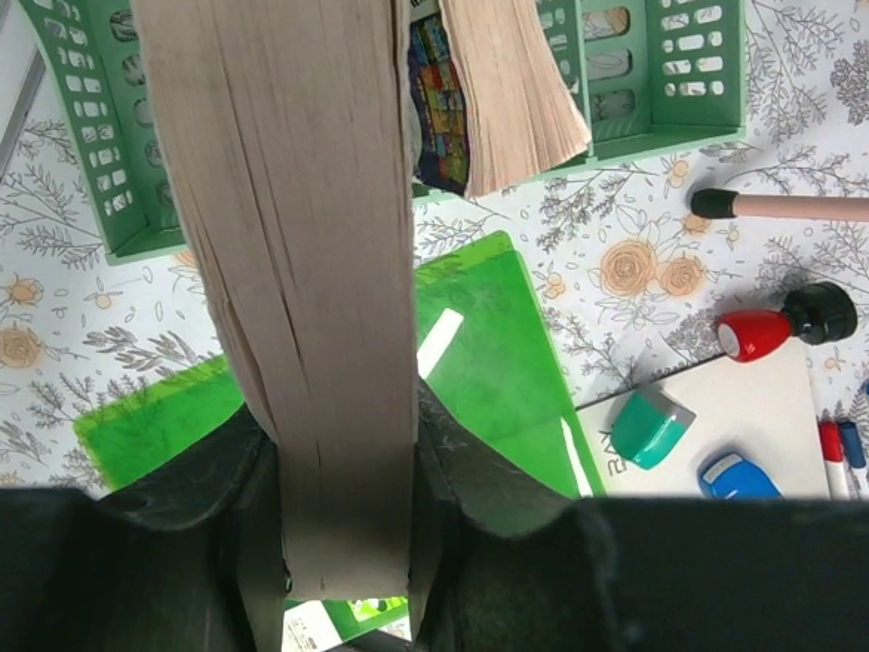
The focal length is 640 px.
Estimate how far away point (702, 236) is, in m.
0.43
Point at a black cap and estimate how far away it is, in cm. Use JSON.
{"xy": [819, 307], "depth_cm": 42.0}
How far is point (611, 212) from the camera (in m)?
0.42
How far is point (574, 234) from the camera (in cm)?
42.0
